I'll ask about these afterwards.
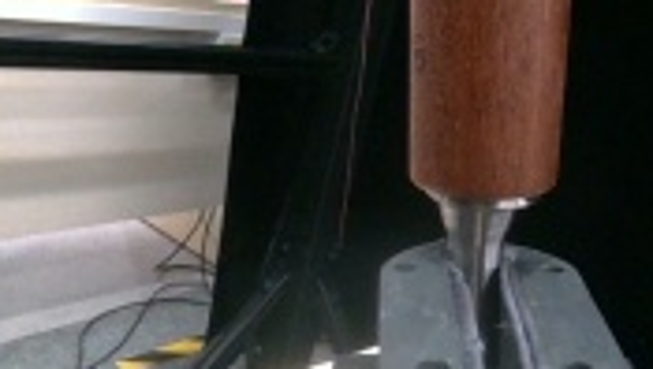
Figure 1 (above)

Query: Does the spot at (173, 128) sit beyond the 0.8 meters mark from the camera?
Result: Yep
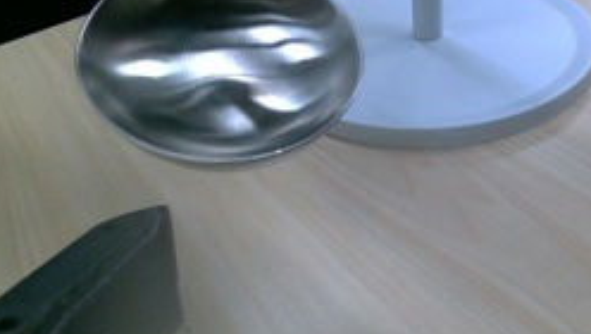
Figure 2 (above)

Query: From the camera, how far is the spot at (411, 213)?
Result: 0.23 meters
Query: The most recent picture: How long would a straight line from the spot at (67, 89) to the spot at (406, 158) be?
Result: 0.25 meters
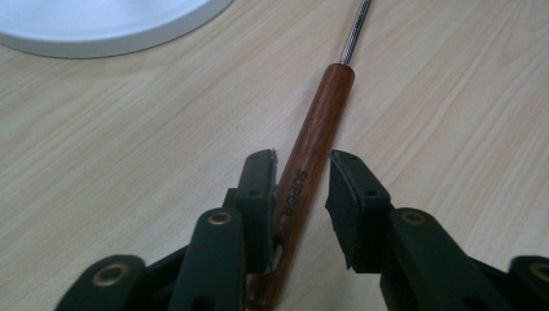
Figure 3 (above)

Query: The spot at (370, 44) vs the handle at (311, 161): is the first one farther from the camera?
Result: Yep
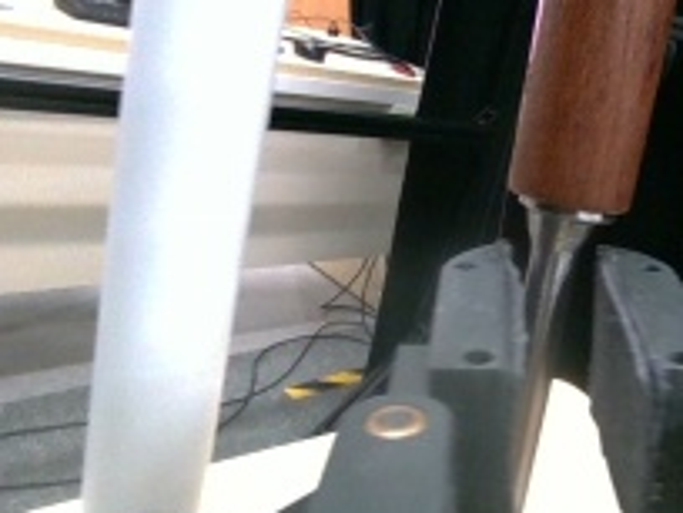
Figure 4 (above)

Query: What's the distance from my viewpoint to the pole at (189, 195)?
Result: 0.10 meters
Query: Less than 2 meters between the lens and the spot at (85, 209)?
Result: Yep
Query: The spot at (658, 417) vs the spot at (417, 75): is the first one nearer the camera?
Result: Yep
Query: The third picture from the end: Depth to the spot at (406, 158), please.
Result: 0.26 meters
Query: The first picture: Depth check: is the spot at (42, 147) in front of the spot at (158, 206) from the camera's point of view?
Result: Yep
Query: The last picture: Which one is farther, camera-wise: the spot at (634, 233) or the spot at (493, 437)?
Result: The spot at (634, 233)
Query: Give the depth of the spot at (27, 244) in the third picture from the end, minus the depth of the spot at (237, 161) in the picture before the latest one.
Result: 0.12 meters
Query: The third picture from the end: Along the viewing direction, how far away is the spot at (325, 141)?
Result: 0.28 meters
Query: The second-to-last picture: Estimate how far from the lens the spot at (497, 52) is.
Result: 0.18 meters
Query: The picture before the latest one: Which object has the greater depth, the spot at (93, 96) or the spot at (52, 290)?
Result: The spot at (93, 96)
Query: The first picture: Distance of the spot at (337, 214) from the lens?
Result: 1.55 meters
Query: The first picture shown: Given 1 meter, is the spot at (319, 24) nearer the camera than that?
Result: Nope
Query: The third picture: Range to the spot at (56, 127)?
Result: 0.15 meters
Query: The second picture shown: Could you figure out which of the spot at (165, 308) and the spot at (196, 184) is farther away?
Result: The spot at (196, 184)
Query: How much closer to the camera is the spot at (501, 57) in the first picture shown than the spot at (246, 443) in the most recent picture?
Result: 1.51 meters
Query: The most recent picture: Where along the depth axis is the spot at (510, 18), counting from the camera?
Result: 1.37 meters
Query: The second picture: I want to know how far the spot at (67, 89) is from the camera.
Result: 0.38 meters
